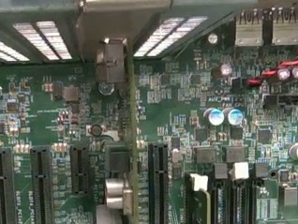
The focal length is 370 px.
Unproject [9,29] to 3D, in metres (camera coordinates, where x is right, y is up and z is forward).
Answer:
(-0.038, 0.023, 0.100)

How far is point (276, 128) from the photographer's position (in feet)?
0.679

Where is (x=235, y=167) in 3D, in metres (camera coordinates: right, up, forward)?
(0.042, -0.027, 0.186)

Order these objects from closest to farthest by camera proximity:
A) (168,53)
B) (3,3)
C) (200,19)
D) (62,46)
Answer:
(3,3), (200,19), (62,46), (168,53)

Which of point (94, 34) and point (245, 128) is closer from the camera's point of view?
point (94, 34)

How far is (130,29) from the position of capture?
0.112 m

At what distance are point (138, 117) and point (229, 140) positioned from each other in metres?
0.050

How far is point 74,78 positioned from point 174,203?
0.086 meters

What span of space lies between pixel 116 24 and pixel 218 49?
107 millimetres

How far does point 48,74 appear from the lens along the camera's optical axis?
189mm

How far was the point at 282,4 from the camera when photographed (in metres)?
0.179

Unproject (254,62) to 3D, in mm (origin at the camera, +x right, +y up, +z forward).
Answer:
(54, 25, 204)

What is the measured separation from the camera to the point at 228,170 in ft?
0.646

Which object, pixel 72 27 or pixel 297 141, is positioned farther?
pixel 297 141

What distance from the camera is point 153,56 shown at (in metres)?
0.190

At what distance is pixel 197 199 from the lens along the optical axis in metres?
0.188

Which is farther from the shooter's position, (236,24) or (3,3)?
(236,24)

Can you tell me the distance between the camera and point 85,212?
193mm

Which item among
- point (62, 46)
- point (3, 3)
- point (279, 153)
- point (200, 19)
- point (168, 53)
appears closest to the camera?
point (3, 3)

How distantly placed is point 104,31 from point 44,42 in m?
0.030

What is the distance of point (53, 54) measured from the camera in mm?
163

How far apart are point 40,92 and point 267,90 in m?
0.119

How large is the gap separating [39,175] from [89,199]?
0.029 m
